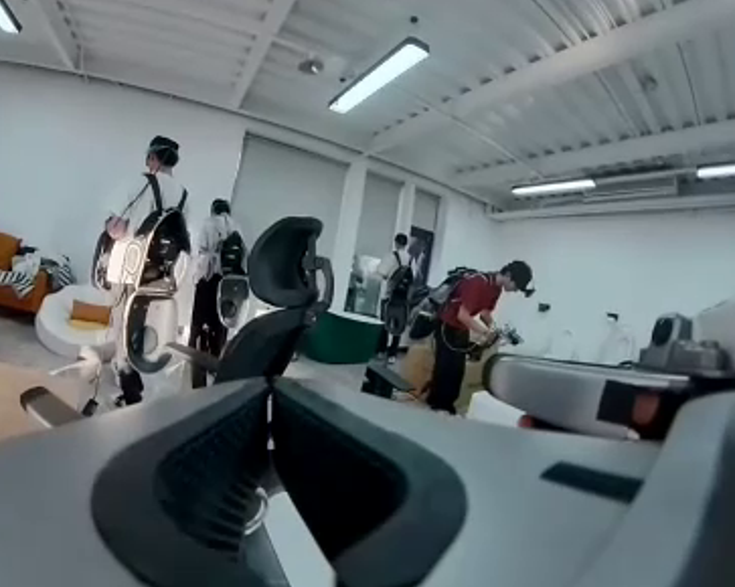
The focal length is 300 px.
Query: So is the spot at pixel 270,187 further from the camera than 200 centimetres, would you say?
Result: yes
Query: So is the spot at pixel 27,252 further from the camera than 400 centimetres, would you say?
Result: no
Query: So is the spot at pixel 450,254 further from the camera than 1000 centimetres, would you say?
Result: no
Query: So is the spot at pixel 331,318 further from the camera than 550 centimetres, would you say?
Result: no
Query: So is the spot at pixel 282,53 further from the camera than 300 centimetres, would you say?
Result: no
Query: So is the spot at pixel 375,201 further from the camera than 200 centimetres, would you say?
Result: yes
